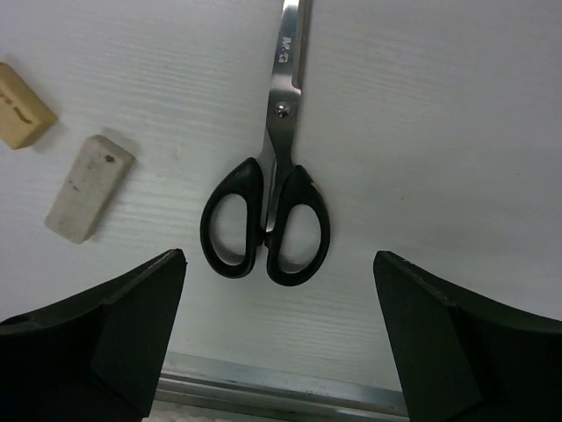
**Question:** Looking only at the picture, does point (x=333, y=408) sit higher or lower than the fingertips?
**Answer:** Point (x=333, y=408) is lower in the picture.

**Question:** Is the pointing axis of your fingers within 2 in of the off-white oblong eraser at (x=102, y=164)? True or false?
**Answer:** False

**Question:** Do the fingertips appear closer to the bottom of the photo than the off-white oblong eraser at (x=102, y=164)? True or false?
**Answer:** True.

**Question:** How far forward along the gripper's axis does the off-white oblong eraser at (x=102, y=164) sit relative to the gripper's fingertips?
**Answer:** The off-white oblong eraser at (x=102, y=164) is 1.4 in ahead.

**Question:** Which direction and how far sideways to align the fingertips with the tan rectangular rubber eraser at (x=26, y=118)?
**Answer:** About 4.3 in to the left.

